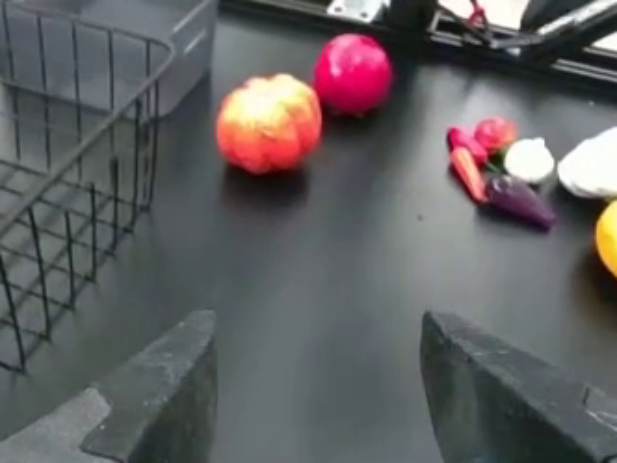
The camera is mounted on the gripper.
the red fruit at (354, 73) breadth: 71mm.
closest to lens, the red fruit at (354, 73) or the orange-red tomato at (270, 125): The orange-red tomato.
